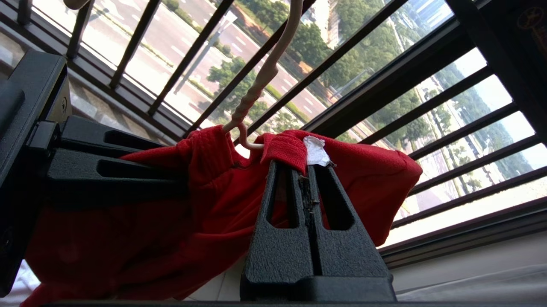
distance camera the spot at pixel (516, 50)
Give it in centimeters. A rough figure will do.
67 cm

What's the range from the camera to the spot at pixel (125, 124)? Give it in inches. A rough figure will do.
37 in

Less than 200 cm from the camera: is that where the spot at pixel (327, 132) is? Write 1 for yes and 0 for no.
1

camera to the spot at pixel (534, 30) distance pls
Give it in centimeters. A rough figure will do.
64 cm

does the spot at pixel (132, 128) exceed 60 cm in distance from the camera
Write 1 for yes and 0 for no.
1

